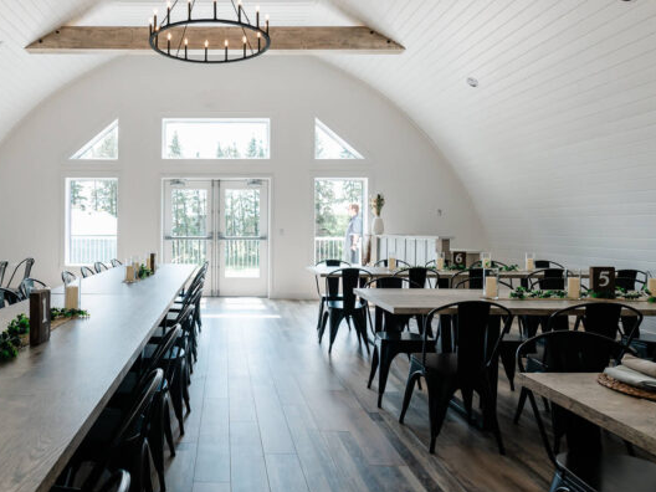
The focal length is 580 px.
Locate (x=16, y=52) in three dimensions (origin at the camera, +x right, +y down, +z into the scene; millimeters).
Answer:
(-3778, -2349, 6659)

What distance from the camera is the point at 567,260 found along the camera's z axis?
773 centimetres

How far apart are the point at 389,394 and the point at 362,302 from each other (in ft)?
5.50

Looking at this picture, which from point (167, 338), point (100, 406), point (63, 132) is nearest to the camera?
point (100, 406)

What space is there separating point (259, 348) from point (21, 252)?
5.21m

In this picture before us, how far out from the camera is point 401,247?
8748 millimetres

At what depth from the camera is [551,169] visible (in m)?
7.31

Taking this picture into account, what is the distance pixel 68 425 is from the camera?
125 centimetres

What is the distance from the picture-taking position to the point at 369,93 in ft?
31.5

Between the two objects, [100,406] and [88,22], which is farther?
[88,22]

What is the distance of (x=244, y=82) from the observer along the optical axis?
30.4ft

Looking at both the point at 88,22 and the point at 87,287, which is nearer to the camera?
the point at 87,287

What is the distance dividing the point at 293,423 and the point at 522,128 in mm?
5044

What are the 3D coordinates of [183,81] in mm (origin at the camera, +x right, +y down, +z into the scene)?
(-2328, -2603, 9123)

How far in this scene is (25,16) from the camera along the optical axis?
6074 millimetres

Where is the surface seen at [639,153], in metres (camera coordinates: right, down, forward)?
(2.76, -0.82, 5.93)

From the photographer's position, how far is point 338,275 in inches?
221

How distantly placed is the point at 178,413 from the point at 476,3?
188 inches

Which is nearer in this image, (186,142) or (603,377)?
(603,377)

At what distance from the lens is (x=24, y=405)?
53.6 inches

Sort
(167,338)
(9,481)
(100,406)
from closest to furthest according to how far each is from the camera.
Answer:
(9,481) → (100,406) → (167,338)

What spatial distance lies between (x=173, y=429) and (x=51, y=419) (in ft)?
6.89

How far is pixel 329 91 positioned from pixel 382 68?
1103 mm
